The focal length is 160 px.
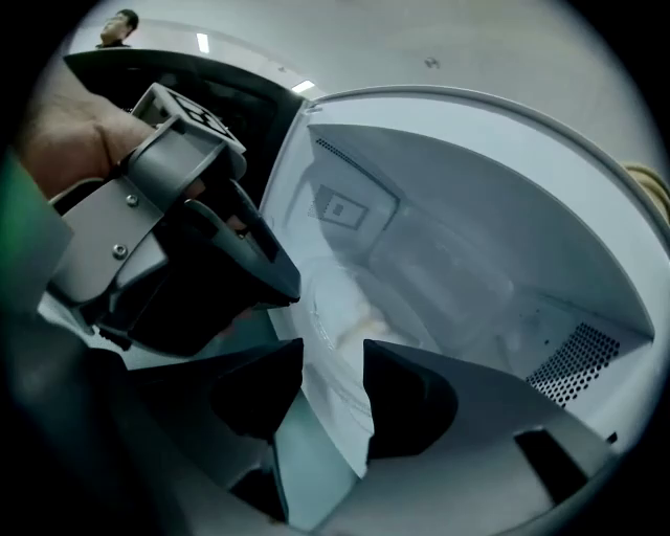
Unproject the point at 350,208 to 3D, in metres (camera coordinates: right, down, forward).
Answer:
(0.030, -0.102, 0.291)

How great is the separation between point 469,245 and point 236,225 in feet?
1.083

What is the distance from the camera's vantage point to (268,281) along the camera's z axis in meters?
0.115

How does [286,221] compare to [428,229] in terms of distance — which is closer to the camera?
[286,221]

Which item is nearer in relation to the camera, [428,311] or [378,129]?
[378,129]

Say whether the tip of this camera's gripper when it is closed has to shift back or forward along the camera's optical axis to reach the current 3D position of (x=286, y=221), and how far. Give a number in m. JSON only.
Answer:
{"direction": "forward", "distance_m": 0.114}

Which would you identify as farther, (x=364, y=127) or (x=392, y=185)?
(x=392, y=185)

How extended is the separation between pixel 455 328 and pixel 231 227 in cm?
35.7

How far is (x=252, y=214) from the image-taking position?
0.359 feet

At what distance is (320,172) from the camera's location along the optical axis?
0.198 meters

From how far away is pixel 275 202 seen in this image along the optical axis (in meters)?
0.184

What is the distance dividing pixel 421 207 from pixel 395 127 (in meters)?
0.248

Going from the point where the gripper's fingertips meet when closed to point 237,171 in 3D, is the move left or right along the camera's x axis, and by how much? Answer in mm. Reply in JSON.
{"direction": "left", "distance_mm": 70}

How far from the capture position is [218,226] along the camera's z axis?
0.089 metres

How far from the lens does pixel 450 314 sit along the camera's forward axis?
246mm

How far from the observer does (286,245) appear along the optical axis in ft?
0.801

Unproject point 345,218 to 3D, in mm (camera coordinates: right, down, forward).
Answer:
(23, -87, 303)

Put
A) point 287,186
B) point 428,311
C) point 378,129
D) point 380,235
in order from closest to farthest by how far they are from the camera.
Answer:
point 378,129 → point 287,186 → point 428,311 → point 380,235

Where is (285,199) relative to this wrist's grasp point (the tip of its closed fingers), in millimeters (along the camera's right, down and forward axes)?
(-55, -133, 81)

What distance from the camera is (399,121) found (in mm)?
69

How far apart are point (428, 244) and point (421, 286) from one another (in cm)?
8.5

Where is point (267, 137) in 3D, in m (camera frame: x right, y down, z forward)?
(-0.074, -0.139, 0.140)

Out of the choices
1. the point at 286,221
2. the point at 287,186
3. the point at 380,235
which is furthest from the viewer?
the point at 380,235

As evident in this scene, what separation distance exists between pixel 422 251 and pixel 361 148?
230mm

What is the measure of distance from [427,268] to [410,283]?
0.047 metres

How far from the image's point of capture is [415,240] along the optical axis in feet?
0.998

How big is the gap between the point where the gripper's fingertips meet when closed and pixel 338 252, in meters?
0.230
